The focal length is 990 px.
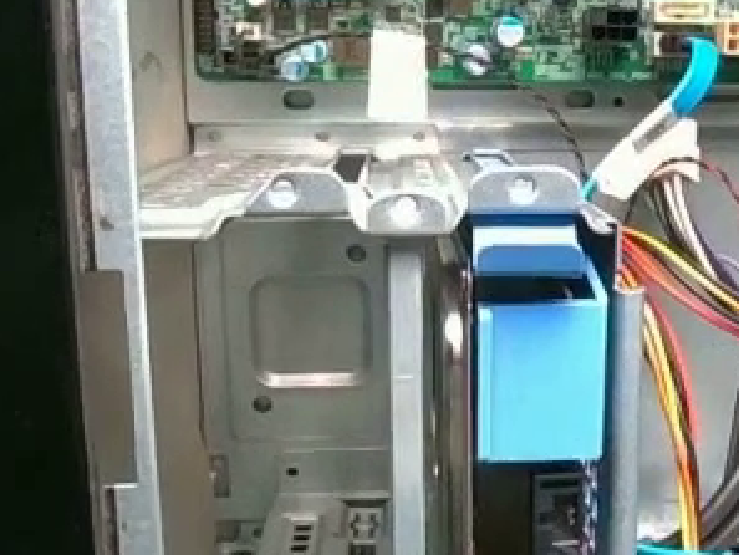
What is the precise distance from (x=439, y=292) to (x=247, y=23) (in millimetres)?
138

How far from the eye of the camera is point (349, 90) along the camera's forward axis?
0.948 feet

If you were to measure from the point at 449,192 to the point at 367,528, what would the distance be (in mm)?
178

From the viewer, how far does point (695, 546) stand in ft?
0.836

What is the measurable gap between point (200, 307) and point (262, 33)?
0.288 feet

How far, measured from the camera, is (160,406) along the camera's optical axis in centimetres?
25.9

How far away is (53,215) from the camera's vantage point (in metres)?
0.135

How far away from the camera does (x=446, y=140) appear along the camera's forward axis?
295 mm

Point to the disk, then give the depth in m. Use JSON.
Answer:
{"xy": [538, 339], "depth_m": 0.154}

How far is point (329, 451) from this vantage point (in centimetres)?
32.3

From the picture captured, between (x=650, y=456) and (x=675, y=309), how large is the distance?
0.049 m

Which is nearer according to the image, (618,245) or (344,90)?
(618,245)

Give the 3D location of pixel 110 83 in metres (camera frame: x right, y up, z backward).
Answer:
(-0.035, 0.026, -0.138)

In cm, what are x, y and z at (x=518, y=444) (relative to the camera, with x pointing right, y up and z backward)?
(2.4, -2.7, -15.8)

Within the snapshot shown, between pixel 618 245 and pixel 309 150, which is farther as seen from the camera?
pixel 309 150

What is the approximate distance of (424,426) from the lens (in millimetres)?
164

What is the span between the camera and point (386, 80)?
0.230m

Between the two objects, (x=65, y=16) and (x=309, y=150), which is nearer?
(x=65, y=16)
